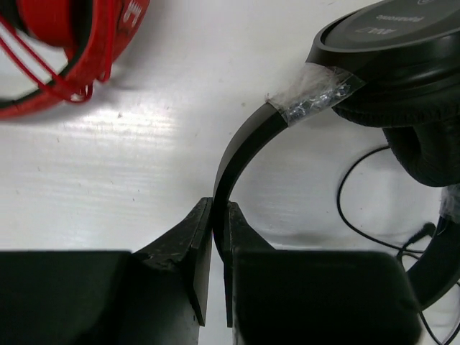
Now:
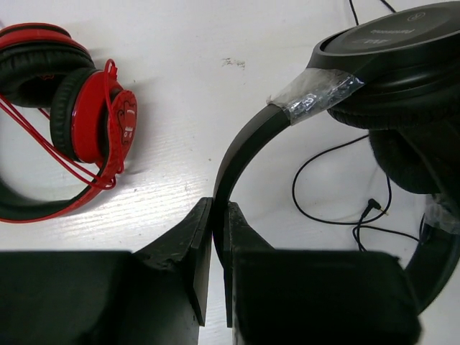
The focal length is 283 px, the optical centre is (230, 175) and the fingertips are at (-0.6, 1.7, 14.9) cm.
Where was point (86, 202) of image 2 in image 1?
[32, 113]
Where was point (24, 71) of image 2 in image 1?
out of view
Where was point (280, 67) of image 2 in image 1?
out of view
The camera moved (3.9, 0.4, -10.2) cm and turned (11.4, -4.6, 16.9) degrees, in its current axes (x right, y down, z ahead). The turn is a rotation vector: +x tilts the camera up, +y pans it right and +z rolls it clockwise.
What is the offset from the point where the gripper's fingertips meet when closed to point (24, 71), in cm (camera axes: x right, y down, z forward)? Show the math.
In image 1: out of view, so can't triangulate
Estimated depth ≈ 23.0 cm
Right of the camera ≈ -17.0 cm
Down from the camera ≈ -8.5 cm
From the fingertips = (right, down, depth) - fingertips = (-17.0, -8.5, 23.0) - (-0.6, 1.7, 14.9) = (-16.4, -10.2, 8.1) cm
If I closed now, would that point be between the fingertips? no
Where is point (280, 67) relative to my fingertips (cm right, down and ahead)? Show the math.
In image 1: out of view, so can't triangulate
Estimated depth ≈ 32.5 cm
Right of the camera = (x - centre x) * depth / focal length = (280 - 230) * 32.5 / 283 = 5.7 cm
Down from the camera = (y - centre y) * depth / focal length = (67 - 175) * 32.5 / 283 = -12.4 cm
From the fingertips = (right, down, depth) - fingertips = (5.7, -12.4, 32.5) - (-0.6, 1.7, 14.9) = (6.3, -14.1, 17.6) cm
If I closed now, would that point be between the fingertips? no
